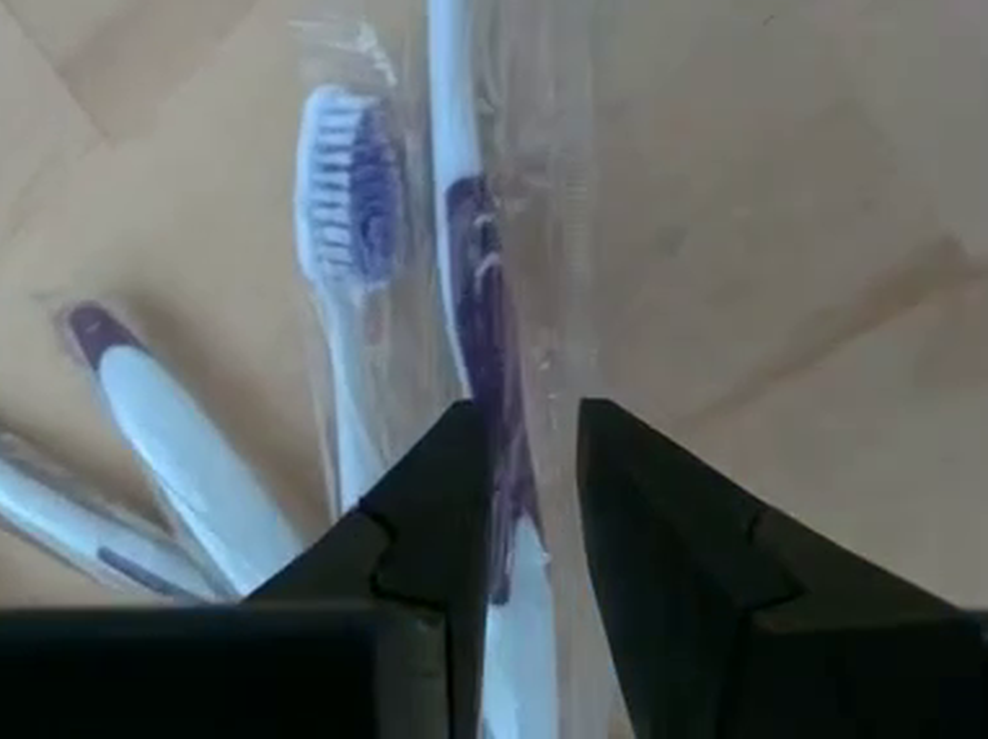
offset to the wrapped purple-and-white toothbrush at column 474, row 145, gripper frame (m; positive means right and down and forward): (-0.007, -0.033, +0.023)
